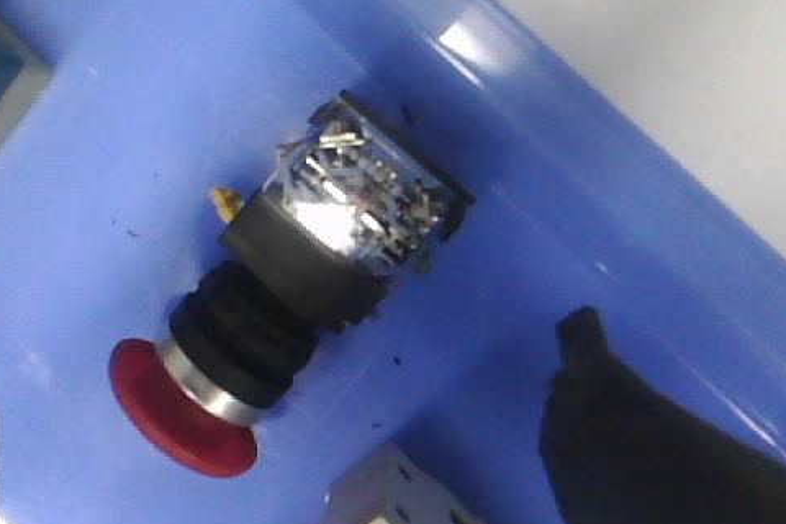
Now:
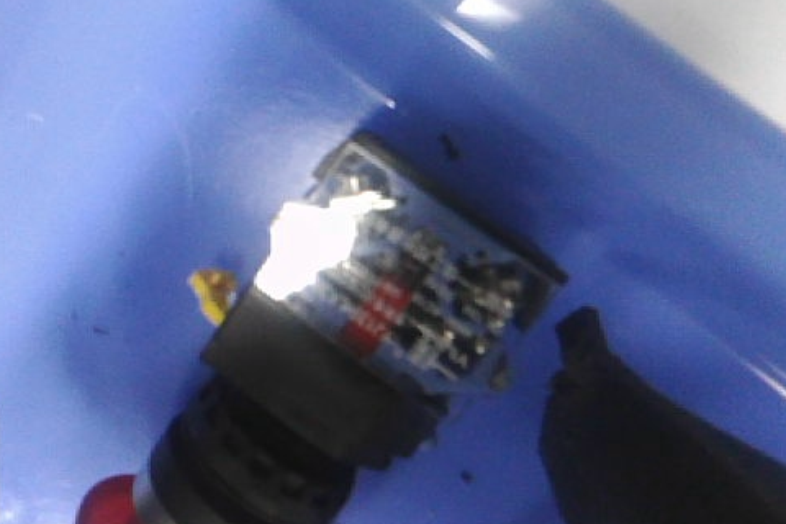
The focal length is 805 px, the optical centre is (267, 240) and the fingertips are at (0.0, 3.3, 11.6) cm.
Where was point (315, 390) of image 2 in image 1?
[297, 267]
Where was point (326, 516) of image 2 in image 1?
[295, 363]
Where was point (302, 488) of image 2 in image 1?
[280, 338]
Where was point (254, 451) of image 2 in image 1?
[249, 309]
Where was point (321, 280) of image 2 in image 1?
[309, 191]
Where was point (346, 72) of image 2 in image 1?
[340, 53]
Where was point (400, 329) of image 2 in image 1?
[359, 229]
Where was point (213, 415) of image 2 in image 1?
[221, 285]
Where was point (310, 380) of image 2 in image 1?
[294, 260]
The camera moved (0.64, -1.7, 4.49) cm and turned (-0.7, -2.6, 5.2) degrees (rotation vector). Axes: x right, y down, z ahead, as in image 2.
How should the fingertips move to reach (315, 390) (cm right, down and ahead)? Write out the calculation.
Match in image 1: (297, 267)
Lens distortion: small
Without the rotation = (297, 267) rotated by (0.7, 2.6, -5.2) degrees = (335, 253)
Parallax in y = 253 − 390 = -137 px
Pixels from centre = 253 − 240 = 13 px
Depth = (focal length × move down − pixels from centre × move ahead) ÷ parallax = (805 × (-1.7) − 13 × 4.49) ÷ (-137) = (-1368.5 − 58.37) ÷ (-137) = -1426.87 ÷ (-137) = 10.4 cm
Right of the camera = (x − centre x) × depth ÷ focal length = (315 − 267) × 10.4 ÷ 805 = 0.6 cm
Down from the camera = (y − centre y) × depth ÷ focal length = (390 − 240) × 10.4 ÷ 805 = 1.9 cm
Offset = (right, down, depth) − fingertips = (0.6, 1.9, 10.4) − (0.0, 3.3, 11.6) = (0.6, -1.4, -1.2) cm
Between the fingers? maybe
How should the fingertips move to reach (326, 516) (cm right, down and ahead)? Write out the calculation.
Match in image 1: (295, 363)
Lens distortion: small
Without the rotation = (295, 363) rotated by (0.7, 2.6, -5.2) degrees = (342, 349)
Parallax in y = 349 − 516 = -167 px
Pixels from centre = 349 − 240 = 109 px
Depth = (focal length × move down − pixels from centre × move ahead) ÷ parallax = (805 × (-1.7) − 109 × 4.49) ÷ (-167) = (-1368.5 − 489.41) ÷ (-167) = -1857.91 ÷ (-167) = 11.1 cm
Right of the camera = (x − centre x) × depth ÷ focal length = (326 − 267) × 11.1 ÷ 805 = 0.8 cm
Down from the camera = (y − centre y) × depth ÷ focal length = (516 − 240) × 11.1 ÷ 805 = 3.8 cm
Offset = (right, down, depth) − fingertips = (0.8, 3.8, 11.1) − (0.0, 3.3, 11.6) = (0.8, 0.5, -0.5) cm
Between the fingers? yes
